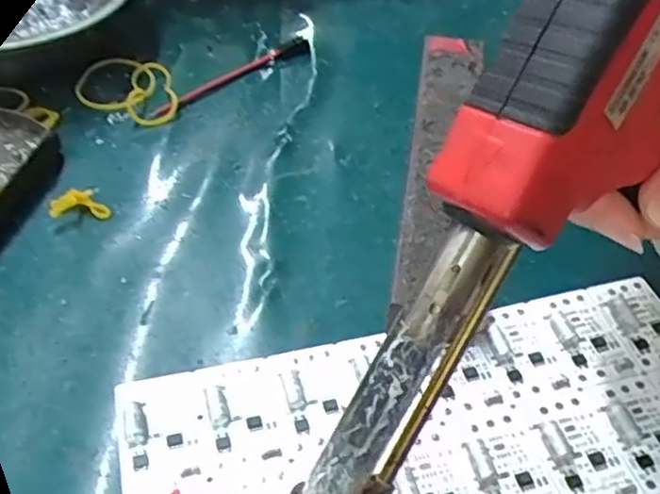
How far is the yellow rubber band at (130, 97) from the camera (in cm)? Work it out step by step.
Edge pixels: (81, 75), (178, 109)
Actual size ≈ 5.3 cm
Apparent size = √((178 - 81)² + (109 - 75)²) = 103 px
Focal length ≈ 670 px
Depth = focal length × actual size / apparent size = 670 × 5.3 / 103 = 34.5 cm
